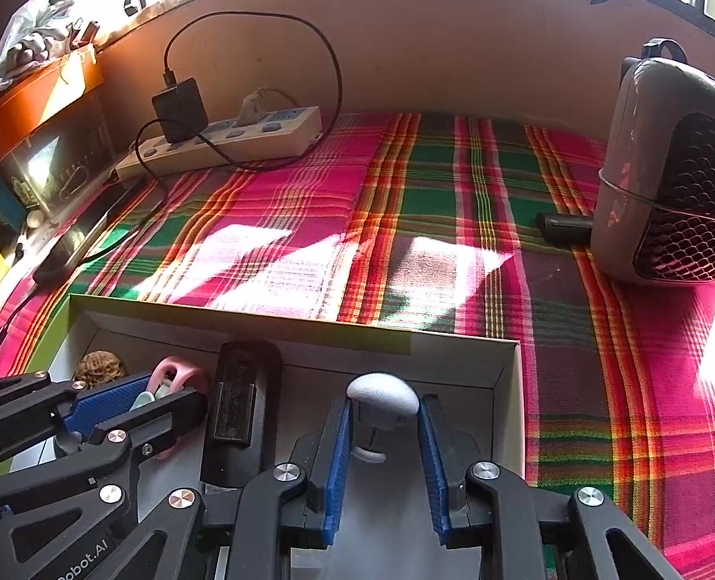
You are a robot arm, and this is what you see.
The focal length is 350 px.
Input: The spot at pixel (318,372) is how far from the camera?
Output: 14.4 centimeters
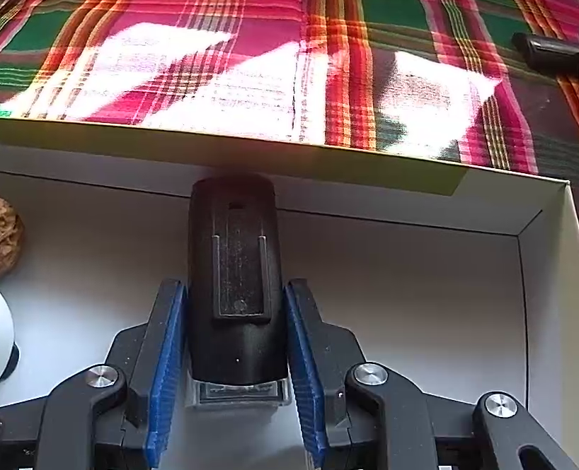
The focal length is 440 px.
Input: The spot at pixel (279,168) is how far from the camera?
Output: 12.6 centimeters
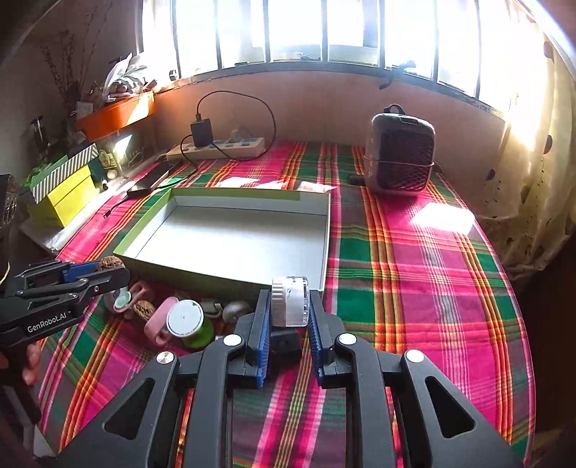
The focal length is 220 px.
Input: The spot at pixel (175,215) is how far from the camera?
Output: 30.7 centimeters
